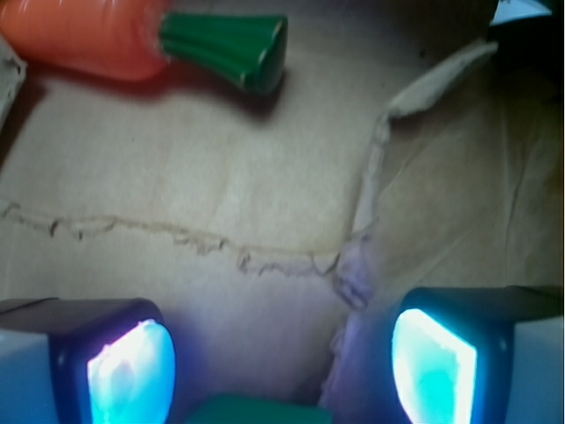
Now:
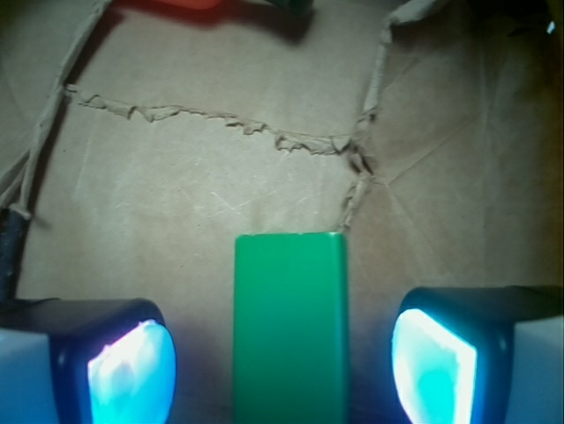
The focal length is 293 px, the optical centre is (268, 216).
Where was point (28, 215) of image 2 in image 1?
out of view
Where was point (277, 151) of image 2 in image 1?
[242, 275]
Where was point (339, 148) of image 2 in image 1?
[322, 270]
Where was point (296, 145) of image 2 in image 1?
[266, 266]
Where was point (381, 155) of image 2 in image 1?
[378, 276]
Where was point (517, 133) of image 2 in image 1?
[549, 230]
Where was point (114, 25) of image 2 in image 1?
[35, 103]
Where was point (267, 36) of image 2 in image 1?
[227, 112]
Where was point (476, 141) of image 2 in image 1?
[497, 241]
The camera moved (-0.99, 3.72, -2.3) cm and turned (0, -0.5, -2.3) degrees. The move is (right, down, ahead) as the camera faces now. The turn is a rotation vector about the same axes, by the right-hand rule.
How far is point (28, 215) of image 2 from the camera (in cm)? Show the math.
Same point in image 1: out of view, so can't triangulate
Depth ≈ 8.6 cm
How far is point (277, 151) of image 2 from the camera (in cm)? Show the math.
Same point in image 1: (242, 275)
Lens distortion: small
With the camera's turn undone = (242, 275) rotated by (0, 0.5, 2.3) degrees = (242, 274)
Parallax in y = 274 - 151 = 123 px
Pixels from centre = 274 - 216 = 58 px
Depth = (focal length · move down - pixels from centre · move ahead) / parallax = (293 · 3.72 - 58 · (-2.3)) / 123 = (1089.96 - (-133.4)) / 123 = 1223.36 / 123 = 9.9 cm
